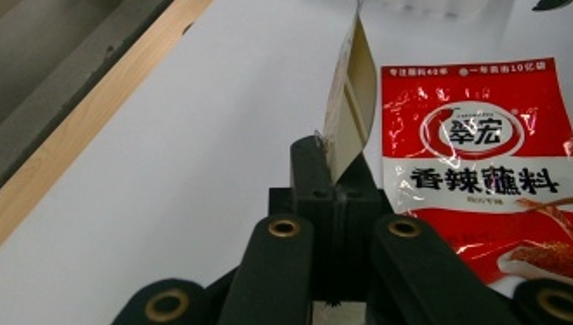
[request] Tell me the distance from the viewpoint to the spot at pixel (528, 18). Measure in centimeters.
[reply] 39.1 cm.
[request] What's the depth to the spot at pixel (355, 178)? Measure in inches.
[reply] 3.7 in.
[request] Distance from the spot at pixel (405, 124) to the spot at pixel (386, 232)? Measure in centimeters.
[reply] 30.1 cm.
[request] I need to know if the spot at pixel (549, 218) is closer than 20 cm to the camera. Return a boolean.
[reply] False
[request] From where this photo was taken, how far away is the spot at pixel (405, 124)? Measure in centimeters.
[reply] 35.5 cm.
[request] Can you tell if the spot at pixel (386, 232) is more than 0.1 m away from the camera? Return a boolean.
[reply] False
